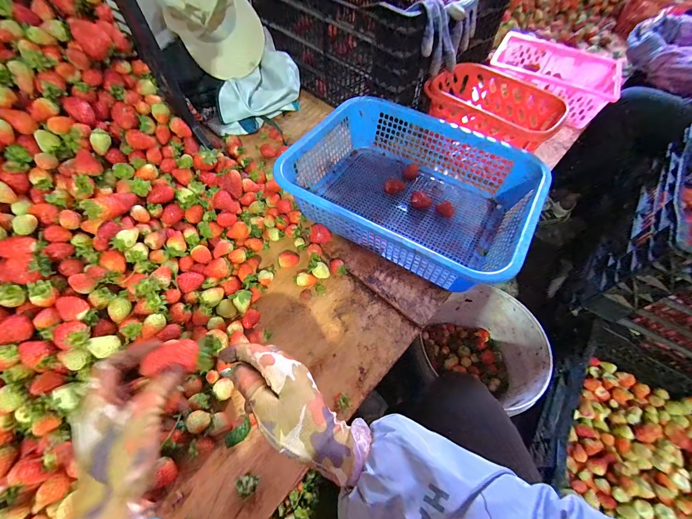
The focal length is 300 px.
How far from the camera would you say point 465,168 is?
58.8cm

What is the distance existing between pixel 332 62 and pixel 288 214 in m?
0.376

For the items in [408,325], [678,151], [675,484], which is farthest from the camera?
[678,151]

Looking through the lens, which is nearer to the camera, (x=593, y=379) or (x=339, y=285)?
(x=339, y=285)

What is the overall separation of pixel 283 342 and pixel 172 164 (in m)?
0.336

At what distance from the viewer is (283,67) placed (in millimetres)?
671

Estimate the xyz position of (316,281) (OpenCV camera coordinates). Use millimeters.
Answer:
(-47, 35, 480)

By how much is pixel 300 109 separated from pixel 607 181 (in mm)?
872

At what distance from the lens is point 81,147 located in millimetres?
421

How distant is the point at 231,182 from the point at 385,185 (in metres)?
0.278

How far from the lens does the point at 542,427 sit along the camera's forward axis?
2.013ft

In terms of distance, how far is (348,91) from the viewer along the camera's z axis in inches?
26.58

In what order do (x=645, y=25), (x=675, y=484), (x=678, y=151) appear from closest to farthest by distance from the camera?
(x=675, y=484), (x=678, y=151), (x=645, y=25)

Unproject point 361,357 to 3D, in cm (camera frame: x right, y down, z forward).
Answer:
(2.2, 13.5, 42.1)

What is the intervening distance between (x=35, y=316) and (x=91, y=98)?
30.3cm

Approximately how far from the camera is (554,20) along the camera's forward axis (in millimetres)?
1025

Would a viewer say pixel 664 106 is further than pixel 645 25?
No

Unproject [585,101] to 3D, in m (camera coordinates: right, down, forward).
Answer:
(0.525, -0.347, 0.667)

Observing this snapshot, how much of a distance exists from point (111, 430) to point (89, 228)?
29.3 cm

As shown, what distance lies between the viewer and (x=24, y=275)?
1.143ft

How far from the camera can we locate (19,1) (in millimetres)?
383

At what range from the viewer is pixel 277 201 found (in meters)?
0.540

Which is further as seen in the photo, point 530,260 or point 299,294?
point 530,260
